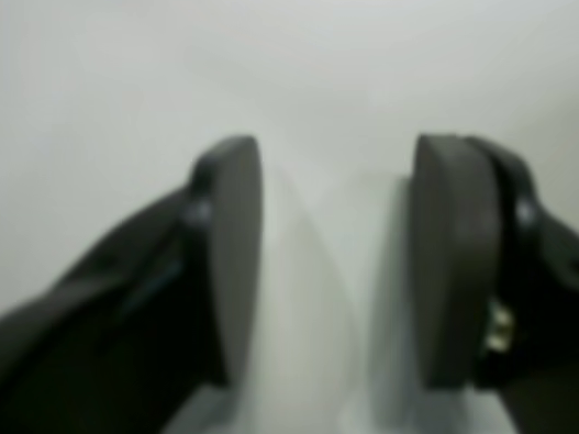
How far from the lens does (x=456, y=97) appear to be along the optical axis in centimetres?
12.0

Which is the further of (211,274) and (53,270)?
(53,270)

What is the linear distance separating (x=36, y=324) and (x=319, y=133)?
0.222ft

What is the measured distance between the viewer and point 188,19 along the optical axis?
0.392 ft

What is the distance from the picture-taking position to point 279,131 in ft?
0.401

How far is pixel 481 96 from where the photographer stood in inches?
4.73

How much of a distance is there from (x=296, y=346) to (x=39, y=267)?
2.18 inches

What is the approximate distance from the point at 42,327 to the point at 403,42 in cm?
8.5

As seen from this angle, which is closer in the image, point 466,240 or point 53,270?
point 466,240

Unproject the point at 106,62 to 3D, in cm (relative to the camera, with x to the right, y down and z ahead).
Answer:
(-3.6, -3.1, 12.1)

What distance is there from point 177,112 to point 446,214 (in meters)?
0.061

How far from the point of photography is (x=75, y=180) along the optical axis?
12.5 cm

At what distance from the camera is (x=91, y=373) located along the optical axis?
0.249 feet

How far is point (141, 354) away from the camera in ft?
0.280

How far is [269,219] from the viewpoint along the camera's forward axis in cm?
12.5

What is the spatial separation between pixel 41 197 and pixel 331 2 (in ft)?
0.230

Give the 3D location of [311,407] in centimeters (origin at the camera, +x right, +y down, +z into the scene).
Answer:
(0.5, 4.1, 13.1)

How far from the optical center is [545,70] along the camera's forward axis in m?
0.119

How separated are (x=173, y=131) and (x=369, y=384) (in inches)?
2.67

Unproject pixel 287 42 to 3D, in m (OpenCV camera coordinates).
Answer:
(0.000, -0.035, 0.120)
